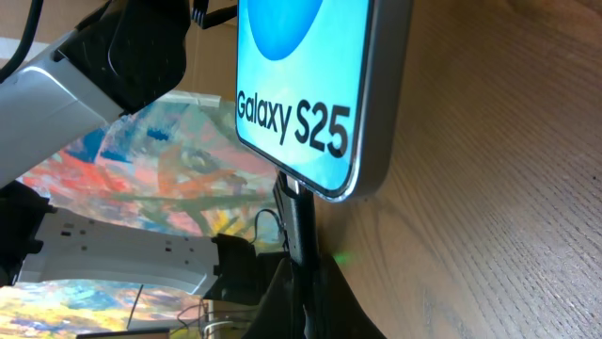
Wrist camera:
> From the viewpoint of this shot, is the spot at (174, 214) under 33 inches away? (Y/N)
N
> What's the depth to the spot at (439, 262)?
I'd estimate 10.4 inches.
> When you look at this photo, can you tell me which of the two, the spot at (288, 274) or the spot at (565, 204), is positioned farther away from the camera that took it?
The spot at (565, 204) is the more distant one.
